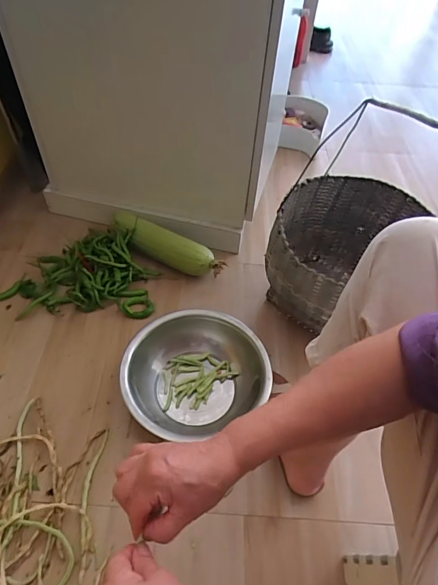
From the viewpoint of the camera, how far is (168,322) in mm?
801

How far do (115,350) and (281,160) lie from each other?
0.860 m

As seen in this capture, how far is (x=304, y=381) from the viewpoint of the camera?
38.5 cm

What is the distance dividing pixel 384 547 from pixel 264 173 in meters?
1.239

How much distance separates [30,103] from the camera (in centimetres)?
89.1

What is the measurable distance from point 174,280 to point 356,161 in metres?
0.885

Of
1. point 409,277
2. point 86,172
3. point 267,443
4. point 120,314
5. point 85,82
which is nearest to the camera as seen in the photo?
point 267,443

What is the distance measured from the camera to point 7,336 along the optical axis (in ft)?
2.725

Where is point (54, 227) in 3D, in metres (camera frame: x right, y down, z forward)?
(-0.454, -0.180, 1.075)

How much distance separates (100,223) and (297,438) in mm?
884

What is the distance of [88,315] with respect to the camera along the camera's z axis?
2.898 feet

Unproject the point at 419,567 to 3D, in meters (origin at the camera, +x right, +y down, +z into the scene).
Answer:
(0.182, 0.249, 0.349)

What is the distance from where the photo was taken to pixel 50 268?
953mm

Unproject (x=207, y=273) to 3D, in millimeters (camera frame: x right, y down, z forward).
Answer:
(-29, -44, 955)

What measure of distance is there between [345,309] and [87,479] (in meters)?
0.513

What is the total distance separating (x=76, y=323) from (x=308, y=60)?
1.726 meters

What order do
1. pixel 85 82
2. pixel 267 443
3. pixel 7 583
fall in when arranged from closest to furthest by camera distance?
pixel 267 443, pixel 7 583, pixel 85 82

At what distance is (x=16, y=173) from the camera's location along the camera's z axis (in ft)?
3.504

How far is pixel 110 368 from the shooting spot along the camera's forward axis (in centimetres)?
80.3

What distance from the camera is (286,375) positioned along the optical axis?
79.0 cm

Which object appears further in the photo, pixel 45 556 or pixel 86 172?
pixel 86 172

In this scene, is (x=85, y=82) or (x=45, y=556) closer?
(x=45, y=556)
